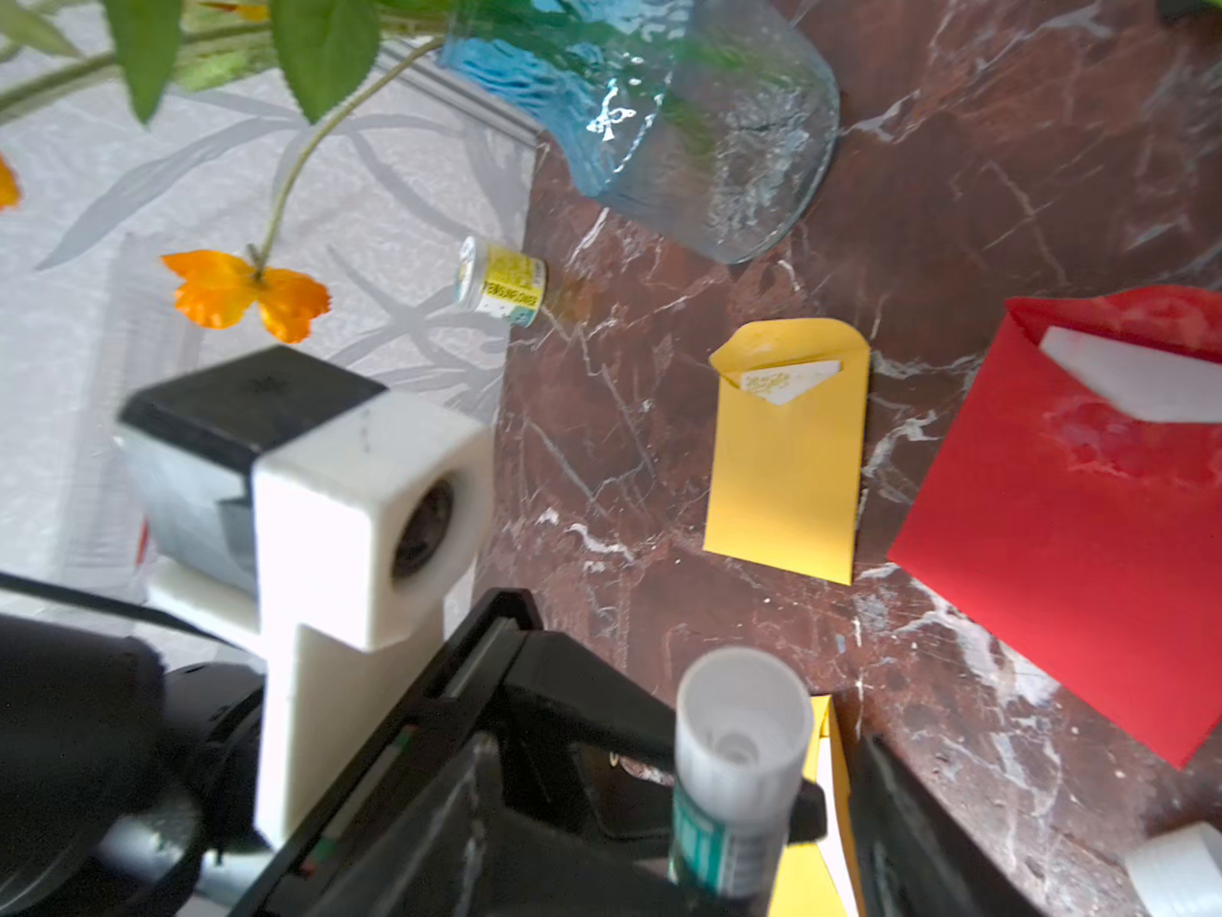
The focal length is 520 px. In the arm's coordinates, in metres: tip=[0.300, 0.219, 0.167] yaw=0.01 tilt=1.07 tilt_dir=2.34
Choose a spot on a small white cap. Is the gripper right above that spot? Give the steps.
Small white cap: at (1189, 870)
Where the gripper would land: (674, 756)
Gap right in the picture ≈ 0.043 m
Gap up in the picture ≈ -0.040 m
Picture right, in the arm's axes = (cos(yaw), sin(yaw)) = (cos(0.01), sin(0.01)) = (1.000, 0.010)
Picture up, in the arm's axes = (-sin(yaw), cos(yaw)) = (-0.010, 1.000)
Move = gap right · picture right + gap up · picture up = 0.043 · (1.000, 0.010) + (-0.040) · (-0.010, 1.000) = (0.043, -0.040) m
Target = tip + move = (0.300, 0.219) + (0.043, -0.040) = (0.343, 0.179) m
Length of the move = √(0.043² + (-0.040)²) = 0.059 m
Lined up (within 0.02 m)? 0.059 ≥ 0.02, so no
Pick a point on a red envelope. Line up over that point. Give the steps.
Red envelope: at (1139, 549)
Where the gripper would land: (674, 756)
Gap right in the picture ≈ 0.041 m
Gap up in the picture ≈ 0.042 m
Picture right, in the arm's axes = (cos(yaw), sin(yaw)) = (cos(0.01), sin(0.01)) = (1.000, 0.010)
Picture up, in the arm's axes = (-sin(yaw), cos(yaw)) = (-0.010, 1.000)
Move = gap right · picture right + gap up · picture up = 0.041 · (1.000, 0.010) + 0.042 · (-0.010, 1.000) = (0.041, 0.042) m
Target = tip + move = (0.300, 0.219) + (0.041, 0.042) = (0.341, 0.261) m
Length of the move = √(0.041² + 0.042²) = 0.059 m
Lined up before moving (within 0.02 m)? 0.059 ≥ 0.02, so no
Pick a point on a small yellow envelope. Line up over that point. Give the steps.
Small yellow envelope: at (818, 880)
Where the gripper would land: (674, 756)
Gap right in the picture ≈ -0.094 m, ignoring height (the point only appears right of the landing spot because of the viewpoint)
Gap up in the picture ≈ -0.097 m
Picture right, in the arm's axes = (cos(yaw), sin(yaw)) = (cos(0.01), sin(0.01)) = (1.000, 0.010)
Picture up, in the arm's axes = (-sin(yaw), cos(yaw)) = (-0.010, 1.000)
Move = gap right · picture right + gap up · picture up = -0.094 · (1.000, 0.010) + (-0.097) · (-0.010, 1.000) = (-0.093, -0.098) m
Target = tip + move = (0.300, 0.219) + (-0.093, -0.098) = (0.207, 0.121) m
Length of the move = √((-0.093)² + (-0.098)²) = 0.135 m
Lined up before moving (within 0.02 m)? 0.135 ≥ 0.02, so no
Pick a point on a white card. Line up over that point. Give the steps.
White card: at (1158, 387)
Where the gripper would land: (674, 756)
Gap right in the picture ≈ 0.055 m
Gap up in the picture ≈ 0.089 m
Picture right, in the arm's axes = (cos(yaw), sin(yaw)) = (cos(0.01), sin(0.01)) = (1.000, 0.010)
Picture up, in the arm's axes = (-sin(yaw), cos(yaw)) = (-0.010, 1.000)
Move = gap right · picture right + gap up · picture up = 0.055 · (1.000, 0.010) + 0.089 · (-0.010, 1.000) = (0.054, 0.090) m
Target = tip + move = (0.300, 0.219) + (0.054, 0.090) = (0.354, 0.309) m
Length of the move = √(0.054² + 0.090²) = 0.105 m
Lined up before moving (within 0.02 m)? 0.105 ≥ 0.02, so no
